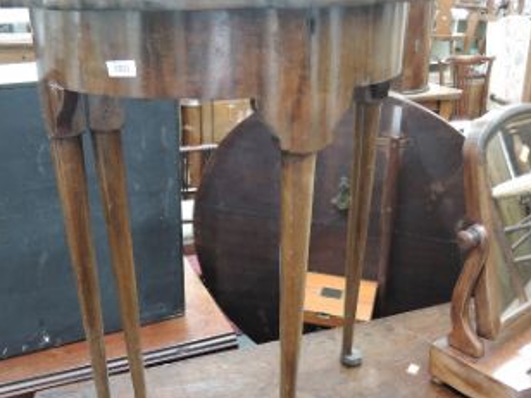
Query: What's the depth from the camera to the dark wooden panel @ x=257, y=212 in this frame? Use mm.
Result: 1431 millimetres
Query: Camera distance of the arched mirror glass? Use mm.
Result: 1116 millimetres
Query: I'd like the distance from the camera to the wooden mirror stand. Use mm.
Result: 1115 millimetres
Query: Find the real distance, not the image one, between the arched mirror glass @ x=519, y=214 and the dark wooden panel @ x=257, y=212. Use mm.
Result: 506 millimetres
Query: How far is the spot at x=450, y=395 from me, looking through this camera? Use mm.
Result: 1090 millimetres
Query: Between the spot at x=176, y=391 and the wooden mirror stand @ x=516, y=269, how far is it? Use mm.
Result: 560 millimetres
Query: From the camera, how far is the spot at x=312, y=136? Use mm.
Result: 742 millimetres
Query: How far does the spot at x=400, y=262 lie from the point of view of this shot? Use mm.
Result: 1409 millimetres
